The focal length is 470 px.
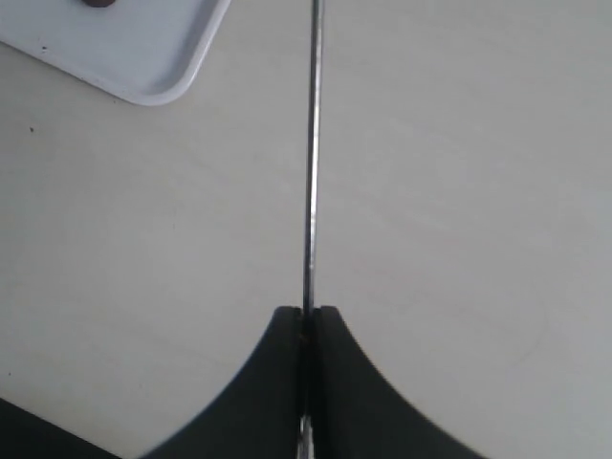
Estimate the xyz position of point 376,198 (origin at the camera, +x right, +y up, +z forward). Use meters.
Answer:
(0.043, 0.008, 0.284)

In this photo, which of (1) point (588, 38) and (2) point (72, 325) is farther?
(2) point (72, 325)

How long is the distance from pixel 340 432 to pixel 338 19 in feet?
0.872

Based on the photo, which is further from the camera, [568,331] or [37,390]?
[37,390]

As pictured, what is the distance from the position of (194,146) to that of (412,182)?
0.136m

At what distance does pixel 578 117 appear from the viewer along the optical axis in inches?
10.74

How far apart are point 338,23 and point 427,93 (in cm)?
6.8

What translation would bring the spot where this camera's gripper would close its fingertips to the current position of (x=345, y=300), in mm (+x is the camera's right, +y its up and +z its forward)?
(25, -22, 165)

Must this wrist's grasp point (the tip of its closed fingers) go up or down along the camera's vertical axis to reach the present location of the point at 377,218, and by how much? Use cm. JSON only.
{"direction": "up", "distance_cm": 2.8}

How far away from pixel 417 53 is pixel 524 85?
6.4 centimetres

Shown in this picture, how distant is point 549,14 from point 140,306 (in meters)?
0.301

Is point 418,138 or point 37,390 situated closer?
point 418,138

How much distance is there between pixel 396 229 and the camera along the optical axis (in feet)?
0.926

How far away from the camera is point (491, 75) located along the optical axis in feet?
0.912

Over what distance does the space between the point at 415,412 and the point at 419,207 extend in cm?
21.6

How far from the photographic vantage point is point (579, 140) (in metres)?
0.273

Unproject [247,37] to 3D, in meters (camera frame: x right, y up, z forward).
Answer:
(-0.036, 0.108, 0.293)

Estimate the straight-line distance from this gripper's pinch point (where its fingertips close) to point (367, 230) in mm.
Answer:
169

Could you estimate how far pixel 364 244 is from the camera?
284mm

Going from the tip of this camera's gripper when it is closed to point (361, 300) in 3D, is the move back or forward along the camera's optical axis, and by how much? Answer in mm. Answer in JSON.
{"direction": "forward", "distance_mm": 164}

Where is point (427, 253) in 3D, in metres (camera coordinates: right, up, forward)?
(0.073, -0.025, 0.280)

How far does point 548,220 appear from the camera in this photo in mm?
274

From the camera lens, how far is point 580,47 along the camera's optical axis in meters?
0.273

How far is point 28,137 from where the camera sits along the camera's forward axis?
307 millimetres

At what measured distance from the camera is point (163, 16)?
29.7cm
